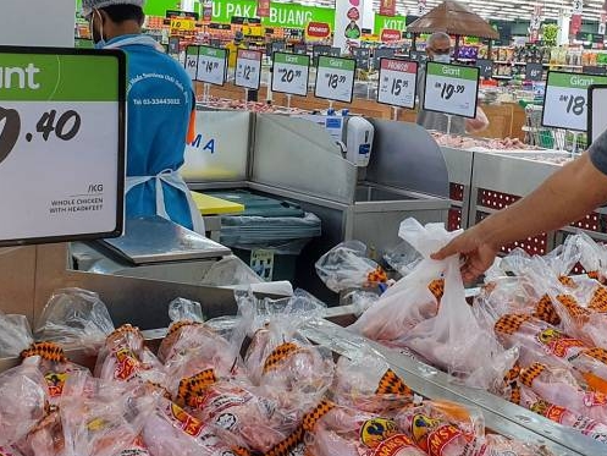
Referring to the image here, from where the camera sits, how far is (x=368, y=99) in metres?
11.7

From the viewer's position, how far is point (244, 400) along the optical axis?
1661 millimetres

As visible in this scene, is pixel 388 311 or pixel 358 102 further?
pixel 358 102

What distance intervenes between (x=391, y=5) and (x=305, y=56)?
12.5 meters

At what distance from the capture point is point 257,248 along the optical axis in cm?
535

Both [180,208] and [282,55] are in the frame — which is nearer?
[180,208]

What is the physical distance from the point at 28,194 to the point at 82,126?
15cm

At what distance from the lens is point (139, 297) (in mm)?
2263

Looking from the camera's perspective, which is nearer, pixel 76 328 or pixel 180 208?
pixel 76 328

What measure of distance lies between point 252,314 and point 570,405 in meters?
0.70

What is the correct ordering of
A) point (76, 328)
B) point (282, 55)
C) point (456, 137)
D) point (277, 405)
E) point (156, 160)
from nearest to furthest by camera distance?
point (277, 405) → point (76, 328) → point (156, 160) → point (456, 137) → point (282, 55)

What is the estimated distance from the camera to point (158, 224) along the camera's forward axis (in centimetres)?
297

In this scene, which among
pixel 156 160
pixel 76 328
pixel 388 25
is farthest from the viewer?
pixel 388 25

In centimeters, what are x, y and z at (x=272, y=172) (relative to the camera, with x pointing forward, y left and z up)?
(600, 19, 35)

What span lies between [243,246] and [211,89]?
390 inches

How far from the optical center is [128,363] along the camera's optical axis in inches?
71.0

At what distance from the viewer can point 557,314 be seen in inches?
89.4

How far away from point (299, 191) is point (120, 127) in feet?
12.9

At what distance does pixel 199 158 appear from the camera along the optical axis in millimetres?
6025

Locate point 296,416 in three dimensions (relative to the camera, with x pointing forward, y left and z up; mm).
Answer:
(1629, 10, -314)

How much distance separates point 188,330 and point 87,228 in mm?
299

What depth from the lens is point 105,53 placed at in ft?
5.71

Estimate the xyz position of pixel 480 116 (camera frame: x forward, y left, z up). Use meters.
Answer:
(8.45, -1.60, 1.00)
